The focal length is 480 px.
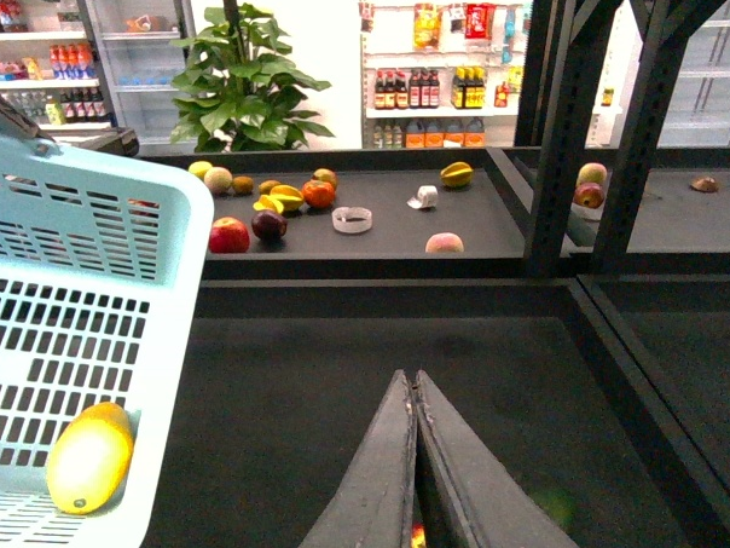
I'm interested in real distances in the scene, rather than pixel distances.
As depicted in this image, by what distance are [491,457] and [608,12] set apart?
72.8 centimetres

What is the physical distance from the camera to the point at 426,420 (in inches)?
3.21

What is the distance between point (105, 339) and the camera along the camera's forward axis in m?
0.49

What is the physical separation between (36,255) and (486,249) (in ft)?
2.80

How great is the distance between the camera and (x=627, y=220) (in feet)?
2.73

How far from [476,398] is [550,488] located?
0.524 ft

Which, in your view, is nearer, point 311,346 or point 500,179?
point 311,346

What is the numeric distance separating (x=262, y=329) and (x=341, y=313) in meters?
0.14

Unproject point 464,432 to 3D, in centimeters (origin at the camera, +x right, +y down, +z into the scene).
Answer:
(1.6, 2.6, 7.8)

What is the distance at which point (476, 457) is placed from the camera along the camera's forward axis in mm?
73

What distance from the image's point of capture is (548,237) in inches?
32.88

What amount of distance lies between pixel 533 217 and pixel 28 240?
0.72 metres

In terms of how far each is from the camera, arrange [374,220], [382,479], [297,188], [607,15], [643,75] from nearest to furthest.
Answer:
[382,479] → [607,15] → [643,75] → [374,220] → [297,188]

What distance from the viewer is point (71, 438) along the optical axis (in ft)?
1.22

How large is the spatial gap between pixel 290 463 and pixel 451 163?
3.836 ft

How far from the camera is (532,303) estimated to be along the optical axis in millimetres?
856

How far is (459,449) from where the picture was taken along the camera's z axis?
2.93 inches

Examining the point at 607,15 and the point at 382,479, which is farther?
the point at 607,15

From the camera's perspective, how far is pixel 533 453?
61.9 cm

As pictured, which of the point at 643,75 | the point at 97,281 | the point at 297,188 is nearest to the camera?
the point at 97,281

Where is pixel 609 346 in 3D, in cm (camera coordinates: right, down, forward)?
(35.8, 10.6, 70.4)

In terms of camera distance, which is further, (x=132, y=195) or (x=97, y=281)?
(x=97, y=281)

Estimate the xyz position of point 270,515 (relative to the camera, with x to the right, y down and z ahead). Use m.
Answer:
(-0.109, 0.279, 0.550)
